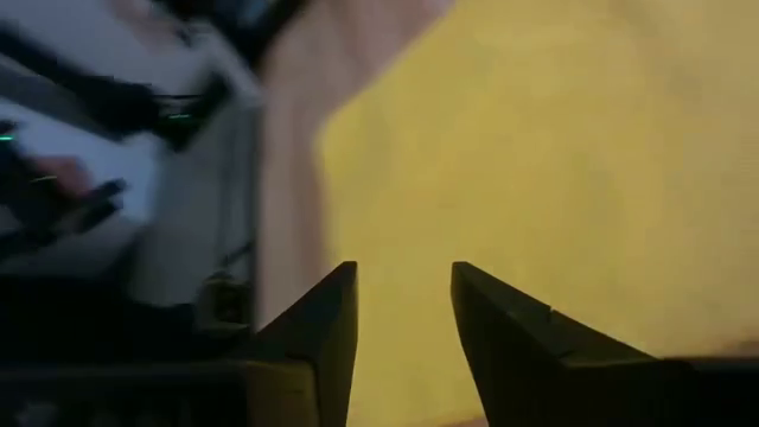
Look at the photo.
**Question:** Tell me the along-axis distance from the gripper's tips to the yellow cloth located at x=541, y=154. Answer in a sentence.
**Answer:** Counting only the direction the gripper points, the yellow cloth located at x=541, y=154 is ahead of the jaw tips by 12.7 centimetres.

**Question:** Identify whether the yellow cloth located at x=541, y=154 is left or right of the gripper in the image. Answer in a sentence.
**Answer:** To line up with the yellow cloth located at x=541, y=154, the gripper must shift right.

